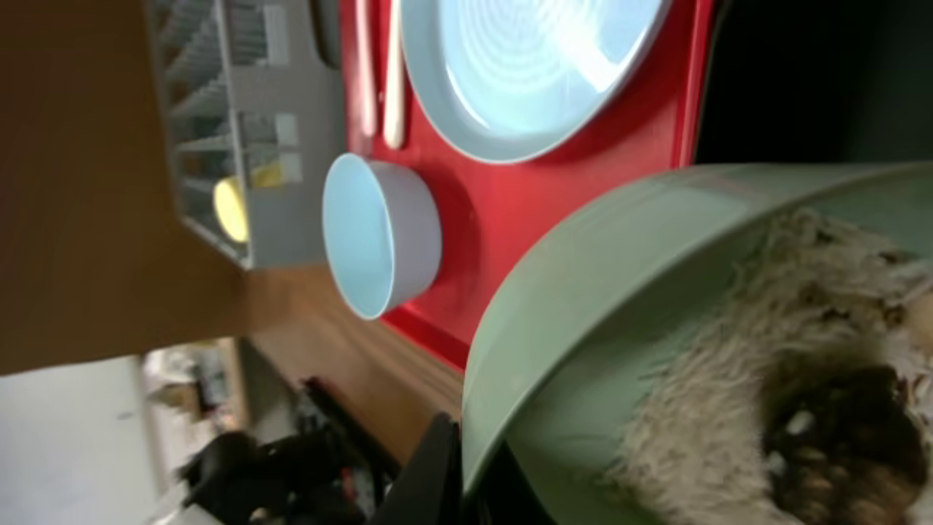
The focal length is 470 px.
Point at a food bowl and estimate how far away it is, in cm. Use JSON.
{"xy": [373, 235], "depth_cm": 39.0}
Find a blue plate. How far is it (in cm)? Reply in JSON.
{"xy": [522, 63], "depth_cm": 24.5}
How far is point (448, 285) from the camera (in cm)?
33.5
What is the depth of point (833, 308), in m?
0.10
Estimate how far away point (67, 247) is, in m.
0.81
